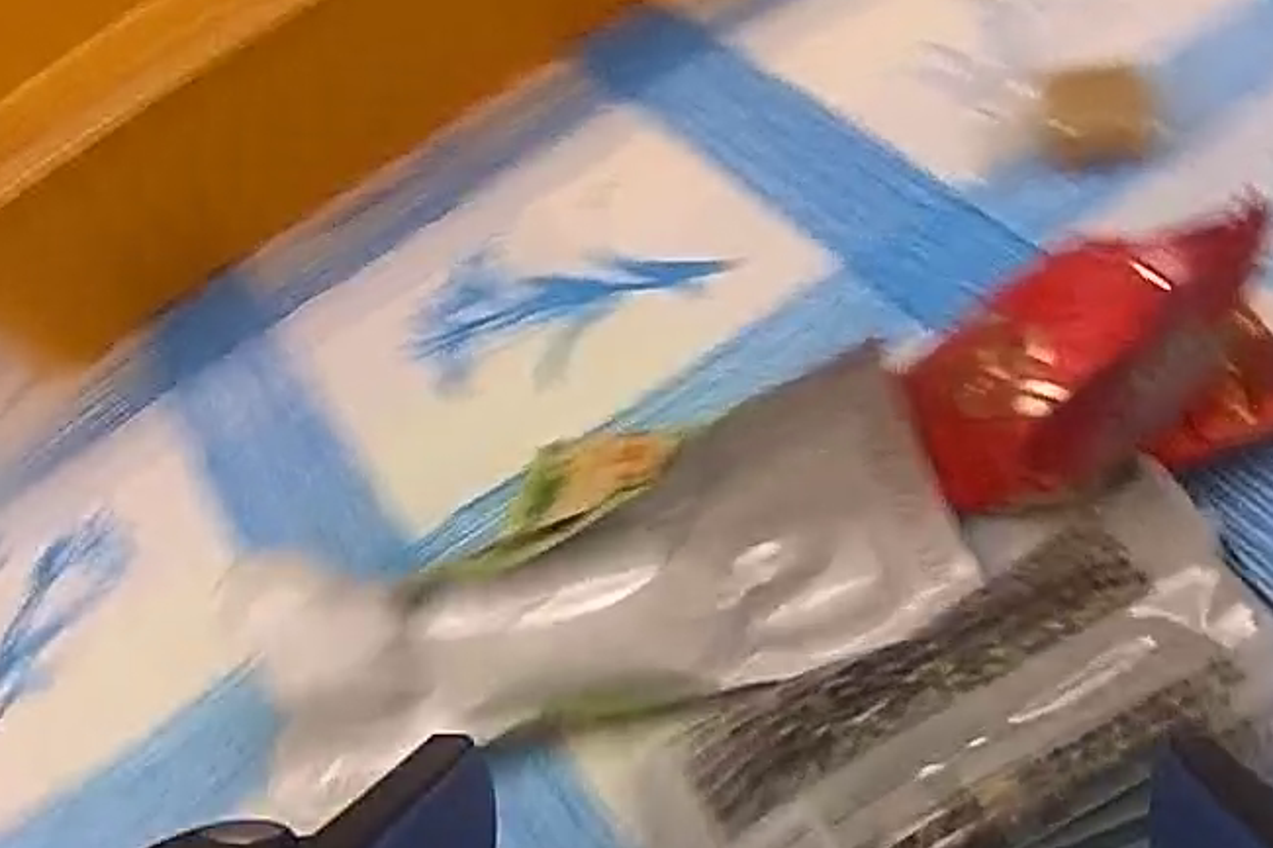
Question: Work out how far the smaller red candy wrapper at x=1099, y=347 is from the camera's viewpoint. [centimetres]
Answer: That's 17.9 centimetres.

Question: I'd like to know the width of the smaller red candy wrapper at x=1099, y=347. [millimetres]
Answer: It's about 28 millimetres across.

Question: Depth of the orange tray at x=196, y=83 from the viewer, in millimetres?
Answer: 269 millimetres, roughly.

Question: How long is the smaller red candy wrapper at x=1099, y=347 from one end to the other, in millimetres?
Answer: Around 59 millimetres, longest side.

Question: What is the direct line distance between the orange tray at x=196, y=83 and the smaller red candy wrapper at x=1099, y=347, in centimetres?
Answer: It comes to 19.2 centimetres.

